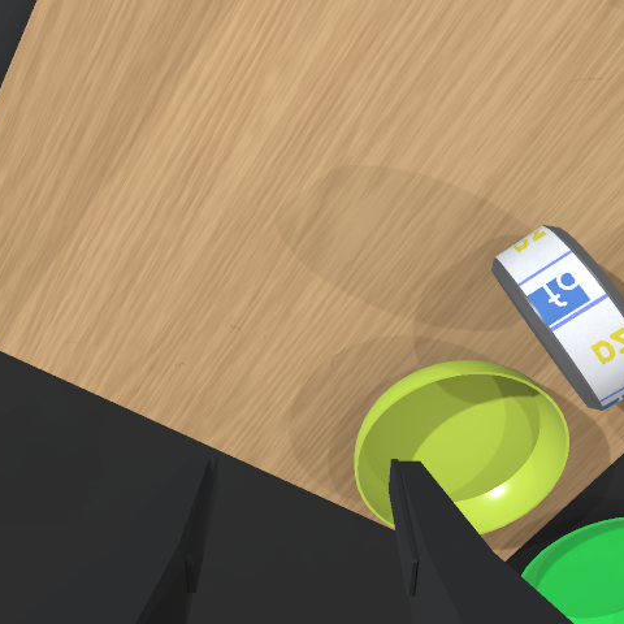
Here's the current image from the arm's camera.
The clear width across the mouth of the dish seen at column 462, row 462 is 118 mm.
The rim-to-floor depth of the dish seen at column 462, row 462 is 21 mm.
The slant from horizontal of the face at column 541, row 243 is 90°.
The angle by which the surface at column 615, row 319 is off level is 24°.
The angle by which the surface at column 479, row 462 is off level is 0°.
